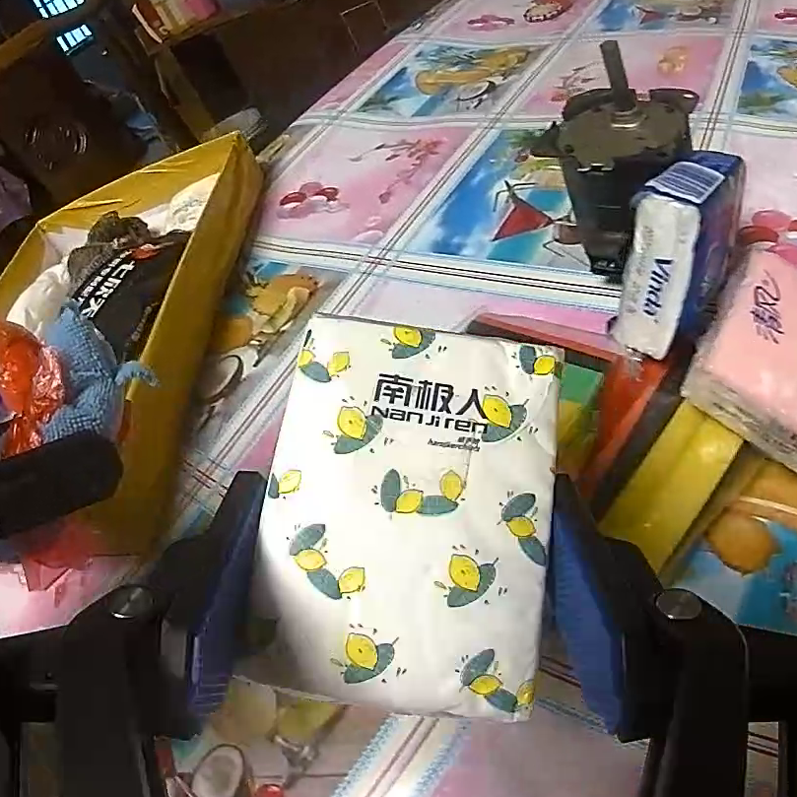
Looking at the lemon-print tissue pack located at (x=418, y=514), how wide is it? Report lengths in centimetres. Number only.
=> 5.2
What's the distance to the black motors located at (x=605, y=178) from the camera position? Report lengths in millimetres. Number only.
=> 218
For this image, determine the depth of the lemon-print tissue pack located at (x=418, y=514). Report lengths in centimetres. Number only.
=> 10.1
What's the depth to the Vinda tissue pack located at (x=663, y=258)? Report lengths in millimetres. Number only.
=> 165
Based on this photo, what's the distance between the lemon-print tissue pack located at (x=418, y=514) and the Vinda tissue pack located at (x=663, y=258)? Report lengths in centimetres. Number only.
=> 11.1
